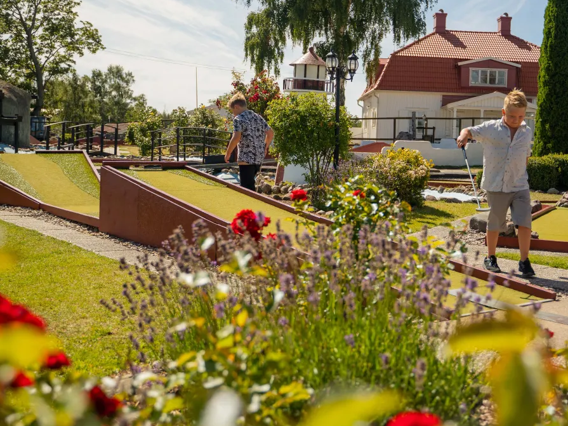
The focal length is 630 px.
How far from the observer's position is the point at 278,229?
3.49 meters

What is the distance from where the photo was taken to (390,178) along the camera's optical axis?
11554 millimetres

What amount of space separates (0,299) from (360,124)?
1205 inches

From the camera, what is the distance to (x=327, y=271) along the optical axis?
314 cm

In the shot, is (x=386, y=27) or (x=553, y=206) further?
(x=386, y=27)

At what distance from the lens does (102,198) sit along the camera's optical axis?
839 cm

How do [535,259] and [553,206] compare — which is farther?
[553,206]

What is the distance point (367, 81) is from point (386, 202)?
23575 millimetres

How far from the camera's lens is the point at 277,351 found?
7.22ft

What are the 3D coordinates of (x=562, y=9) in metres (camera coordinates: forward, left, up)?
(17.52, -7.99, 5.83)

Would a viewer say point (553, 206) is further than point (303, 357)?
Yes

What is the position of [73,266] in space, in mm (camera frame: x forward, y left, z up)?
(6281, 2021, -508)

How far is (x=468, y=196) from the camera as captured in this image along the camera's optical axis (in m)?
13.3

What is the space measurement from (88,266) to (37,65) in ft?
117

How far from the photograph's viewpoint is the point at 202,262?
3.34 metres

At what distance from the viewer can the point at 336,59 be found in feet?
57.0

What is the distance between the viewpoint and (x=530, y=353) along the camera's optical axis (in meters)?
0.72

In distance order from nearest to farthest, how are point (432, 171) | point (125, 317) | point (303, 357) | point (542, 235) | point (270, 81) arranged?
1. point (303, 357)
2. point (125, 317)
3. point (542, 235)
4. point (432, 171)
5. point (270, 81)

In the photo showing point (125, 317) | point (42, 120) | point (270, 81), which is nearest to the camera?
point (125, 317)

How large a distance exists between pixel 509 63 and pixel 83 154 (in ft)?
88.0

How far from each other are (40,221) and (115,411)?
8.26 meters

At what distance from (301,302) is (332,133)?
10216 mm

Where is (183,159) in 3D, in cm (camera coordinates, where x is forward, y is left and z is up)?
(1994, 310, 169)
